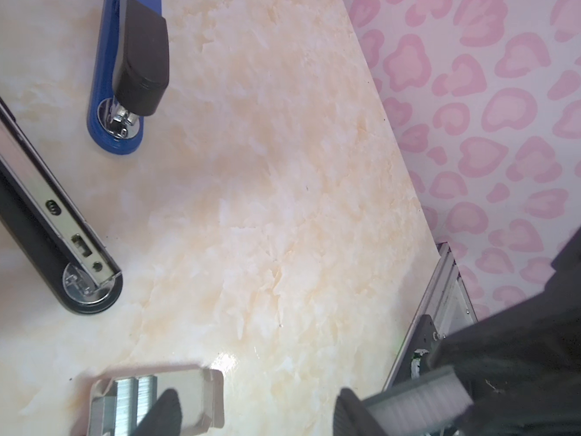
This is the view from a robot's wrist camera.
Query: lateral delta fingertips to the blue stapler at (x=132, y=51)
A rough figure will do.
Result: 7 centimetres to the left.
Query: Determine the axial distance between the fingertips and the blue stapler at (x=132, y=51). A rough figure will do.
Result: 13 centimetres.
Query: State the up/down offset of the blue stapler at (x=132, y=51) from the gripper's pointing line in the end effector's frame. A rough figure will do.
Result: 10 centimetres up.
